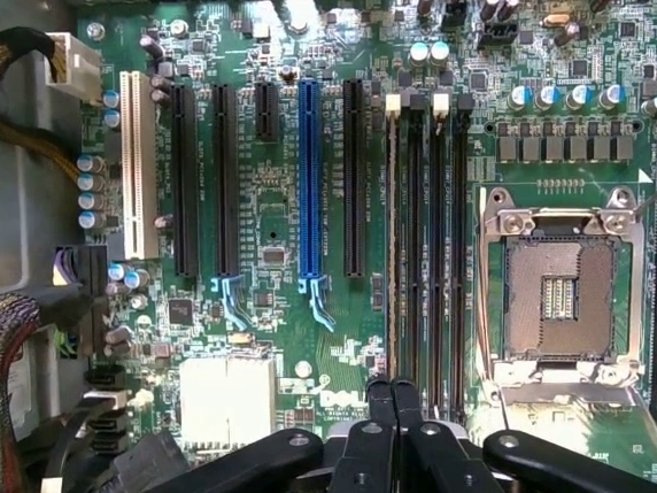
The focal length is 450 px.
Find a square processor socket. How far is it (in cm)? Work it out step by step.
Pixel: (558, 310)
Edge pixels: (558, 360), (561, 237)
Apparent span = sqrt((561 - 558)^2 + (360 - 237)^2) = 123 px
Actual span: about 5.8 cm
Distance = focal length * actual span / apparent span = 450 * 5.8 / 123 = 21.2 cm
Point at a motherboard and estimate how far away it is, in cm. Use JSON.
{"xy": [345, 190], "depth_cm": 21.2}
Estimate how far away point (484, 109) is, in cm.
20.9
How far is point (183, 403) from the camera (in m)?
0.21
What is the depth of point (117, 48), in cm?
21.8
